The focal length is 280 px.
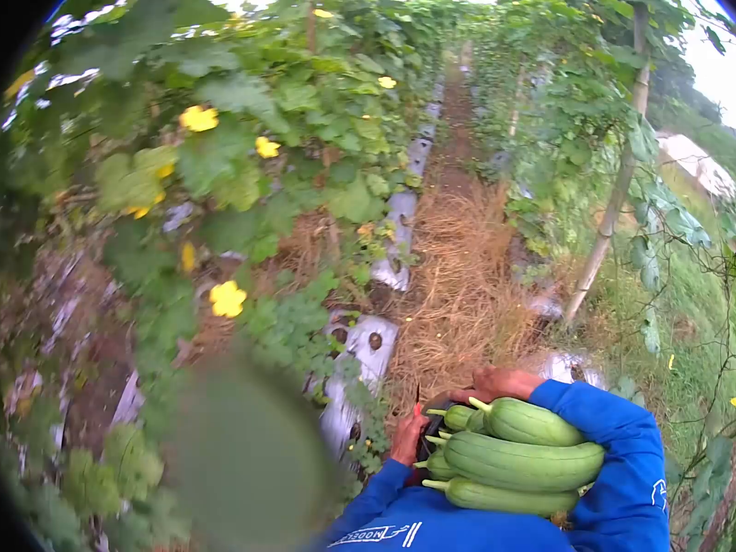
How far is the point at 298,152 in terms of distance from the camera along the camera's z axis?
1.05 metres

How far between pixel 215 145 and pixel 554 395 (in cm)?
63.7

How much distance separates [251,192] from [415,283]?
1483 mm

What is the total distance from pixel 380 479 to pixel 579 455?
33.2 centimetres

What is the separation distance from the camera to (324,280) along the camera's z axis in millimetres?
1318

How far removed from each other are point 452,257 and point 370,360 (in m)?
0.96

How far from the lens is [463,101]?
6.50 m

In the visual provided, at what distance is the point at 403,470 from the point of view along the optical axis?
40.6 cm

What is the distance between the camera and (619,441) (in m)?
0.19

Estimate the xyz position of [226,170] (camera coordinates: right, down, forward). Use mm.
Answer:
(-228, -170, 388)

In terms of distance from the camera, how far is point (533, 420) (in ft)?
0.95

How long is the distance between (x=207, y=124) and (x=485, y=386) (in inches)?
24.93

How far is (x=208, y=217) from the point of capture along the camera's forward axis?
0.59 m

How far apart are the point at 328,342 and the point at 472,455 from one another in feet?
3.93

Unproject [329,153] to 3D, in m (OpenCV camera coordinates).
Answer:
(-0.178, -0.550, 1.175)

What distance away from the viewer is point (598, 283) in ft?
4.70

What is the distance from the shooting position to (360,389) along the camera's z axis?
4.181 ft

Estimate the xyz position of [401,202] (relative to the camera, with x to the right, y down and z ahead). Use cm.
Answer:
(27.9, -62.0, 232.9)
